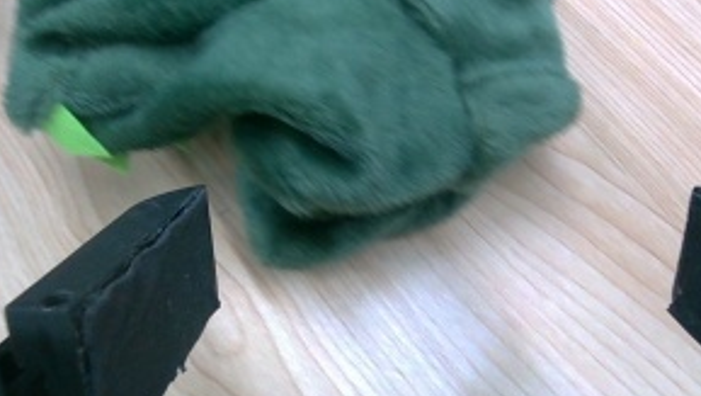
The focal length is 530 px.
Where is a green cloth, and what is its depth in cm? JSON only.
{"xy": [318, 15], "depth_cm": 12.7}
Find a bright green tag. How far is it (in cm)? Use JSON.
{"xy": [61, 127], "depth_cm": 12.8}
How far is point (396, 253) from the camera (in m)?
0.161
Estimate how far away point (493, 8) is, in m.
0.138
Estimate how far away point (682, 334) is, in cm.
15.7
